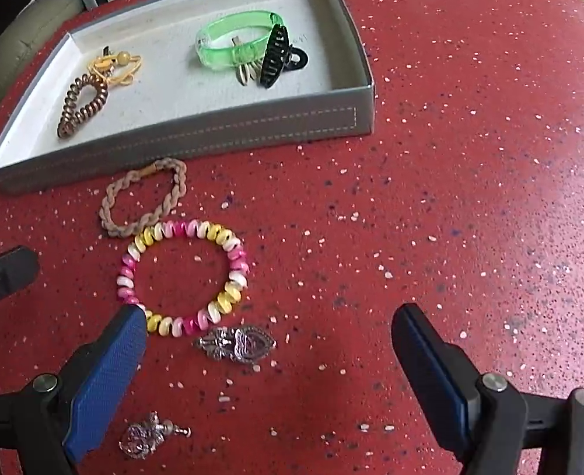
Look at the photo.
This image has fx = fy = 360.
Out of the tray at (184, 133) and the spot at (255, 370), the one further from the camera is the tray at (184, 133).
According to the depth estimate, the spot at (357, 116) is 187mm from the camera.
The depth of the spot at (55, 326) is 172mm.
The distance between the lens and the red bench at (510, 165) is 178mm.
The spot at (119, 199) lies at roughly 208mm from the camera.
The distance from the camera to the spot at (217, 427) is 140mm.
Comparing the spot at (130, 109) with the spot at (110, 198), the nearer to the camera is the spot at (110, 198).
